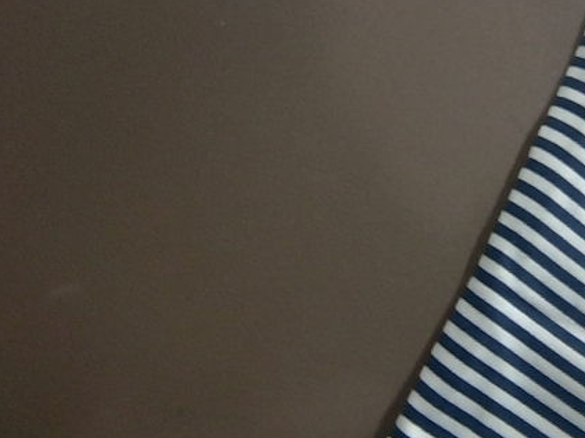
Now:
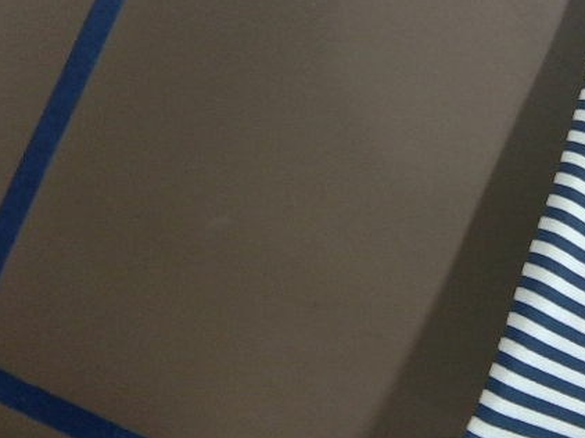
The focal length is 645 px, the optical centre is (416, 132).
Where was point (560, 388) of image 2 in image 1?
out of view
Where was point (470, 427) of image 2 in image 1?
out of view
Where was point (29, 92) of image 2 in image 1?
out of view
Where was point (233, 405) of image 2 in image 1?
out of view
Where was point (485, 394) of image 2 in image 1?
out of view
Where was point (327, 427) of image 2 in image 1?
out of view
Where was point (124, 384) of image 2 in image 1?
out of view
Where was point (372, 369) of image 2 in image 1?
out of view
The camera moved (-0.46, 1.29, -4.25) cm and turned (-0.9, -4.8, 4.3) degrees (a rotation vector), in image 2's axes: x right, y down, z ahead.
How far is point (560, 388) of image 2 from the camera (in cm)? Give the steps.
Same point in image 1: out of view, so can't triangulate
Depth by eye ≈ 18.7 cm
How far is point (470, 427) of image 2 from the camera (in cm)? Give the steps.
Same point in image 1: out of view, so can't triangulate
Depth by eye ≈ 18.5 cm
